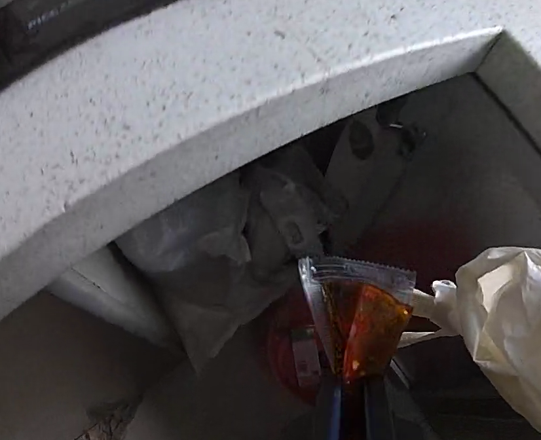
Please report the distance between the lens and the glove at [528, 326]. Use a full sentence. Seen from the camera, the glove at [528, 326] lies at a depth of 11.8 cm.
the surface at [418, 3] vs the surface at [500, 196], which is further away
Use a full sentence. Between the surface at [418, 3] and the surface at [500, 196], the one lying at greater depth is the surface at [500, 196].
In terms of distance from the camera, does the countertop at [278, 37] exceed the surface at [293, 205]? True or false? false
How far is the surface at [290, 224] from me, looking through this camera? Use a full sentence. In this image, the depth of the surface at [290, 224] is roughly 67.7 cm.
What's the distance to the surface at [379, 198] from the camera position? Use a full sentence. The distance between the camera and the surface at [379, 198] comes out to 49.5 cm.
Please tell me the depth of the surface at [128, 383] as seen from the camera. Use a full sentence. The depth of the surface at [128, 383] is 78.0 cm.
The surface at [207, 315] is how far from the camera? Use a full sentence. The surface at [207, 315] has a depth from the camera of 72.5 cm.
